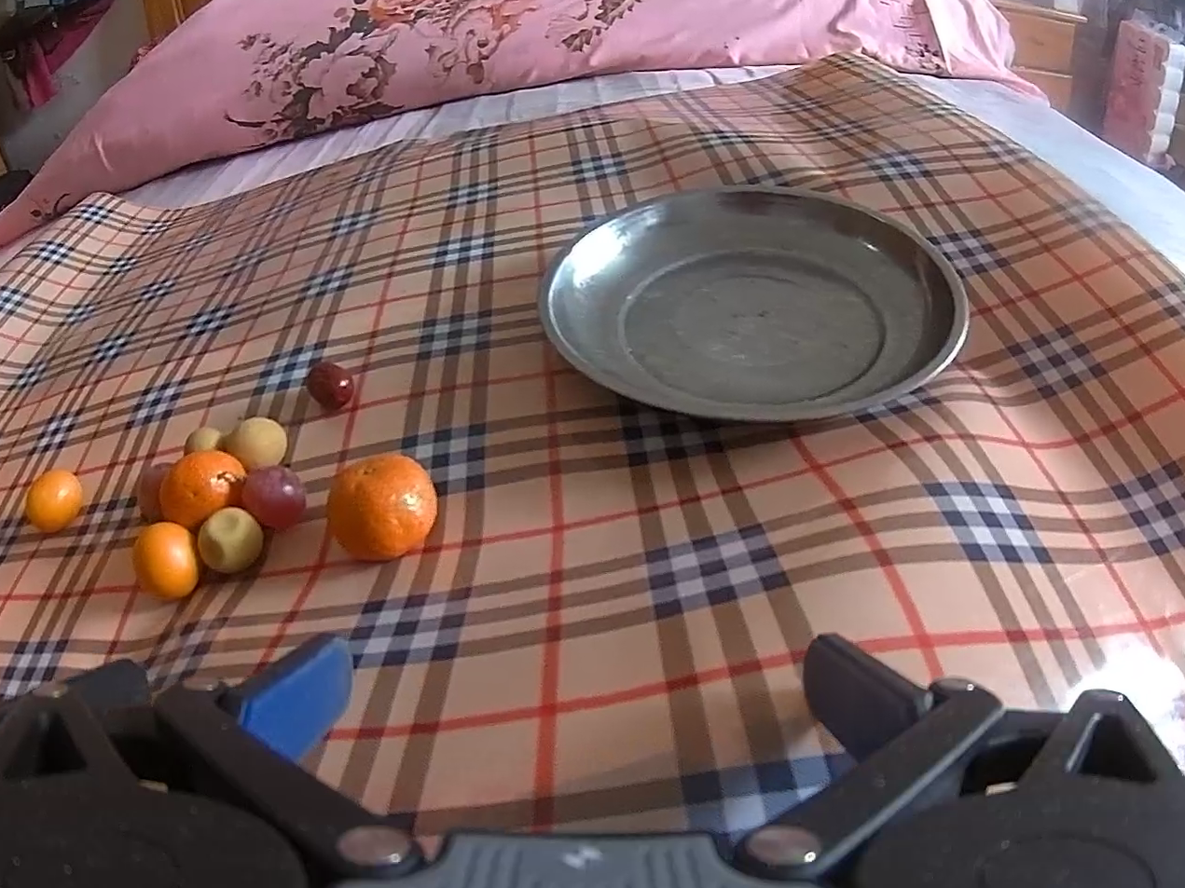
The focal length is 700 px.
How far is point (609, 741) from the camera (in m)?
0.156
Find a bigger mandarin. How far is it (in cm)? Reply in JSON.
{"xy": [379, 504], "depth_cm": 24.7}
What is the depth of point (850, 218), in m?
0.363
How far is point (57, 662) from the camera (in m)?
0.239
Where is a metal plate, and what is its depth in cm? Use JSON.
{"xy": [716, 303], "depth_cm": 35.8}
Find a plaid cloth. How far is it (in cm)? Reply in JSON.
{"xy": [1105, 500], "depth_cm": 22.1}
